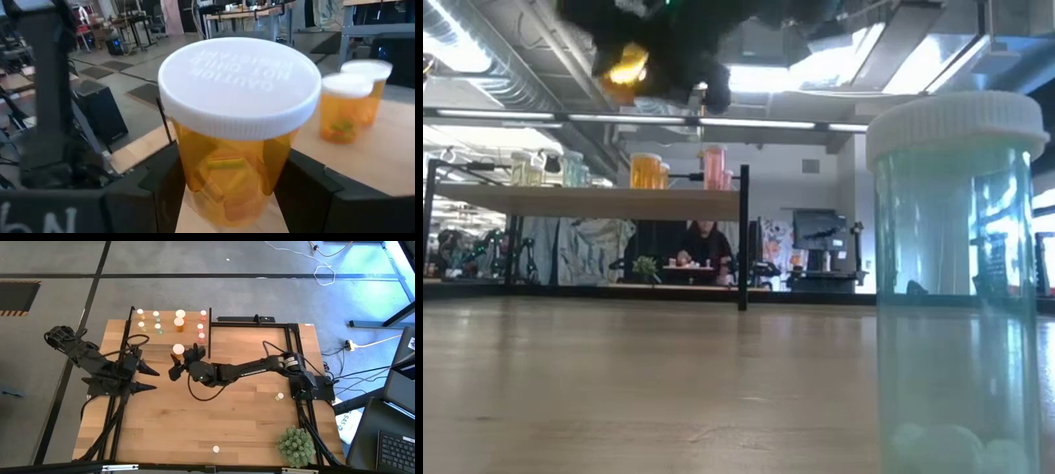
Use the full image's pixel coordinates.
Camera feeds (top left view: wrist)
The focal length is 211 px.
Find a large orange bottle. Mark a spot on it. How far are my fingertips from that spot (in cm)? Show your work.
Where the fingertips would meet: pixel (226, 151), depth ≈ 10.9 cm
Large orange bottle: pixel (239, 140), depth ≈ 6.1 cm
Forward = object depth − fingertip depth = 6.1 − 10.9 = -4.8 cm
Right of the fingertips ≈ -0.1 cm
Down from the fingertips ≈ -1.1 cm
Straight-line distance = √(forward² + right² + down²) = √((-4.8)² + (-0.1)² + (-1.1)²) = 4.9 cm
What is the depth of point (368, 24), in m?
2.405
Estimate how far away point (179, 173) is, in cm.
8.9
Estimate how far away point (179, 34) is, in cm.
538.7
